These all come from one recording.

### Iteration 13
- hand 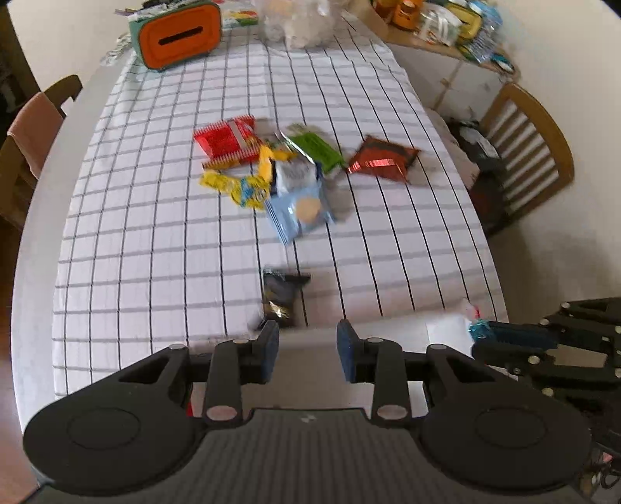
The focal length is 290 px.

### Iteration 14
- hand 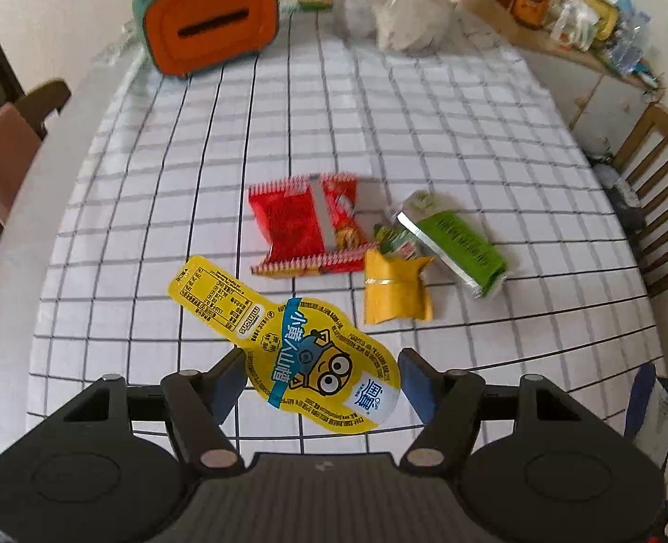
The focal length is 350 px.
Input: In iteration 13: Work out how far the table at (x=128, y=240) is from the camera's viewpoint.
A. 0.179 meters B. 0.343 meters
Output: B
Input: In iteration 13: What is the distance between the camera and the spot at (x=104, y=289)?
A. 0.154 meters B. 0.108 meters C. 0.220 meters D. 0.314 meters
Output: D
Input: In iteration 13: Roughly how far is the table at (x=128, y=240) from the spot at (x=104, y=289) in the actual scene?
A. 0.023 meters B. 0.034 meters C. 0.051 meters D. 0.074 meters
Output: D
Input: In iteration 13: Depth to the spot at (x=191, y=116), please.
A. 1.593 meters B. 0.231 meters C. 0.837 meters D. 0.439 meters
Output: D
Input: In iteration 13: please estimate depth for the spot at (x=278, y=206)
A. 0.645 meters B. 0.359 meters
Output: B
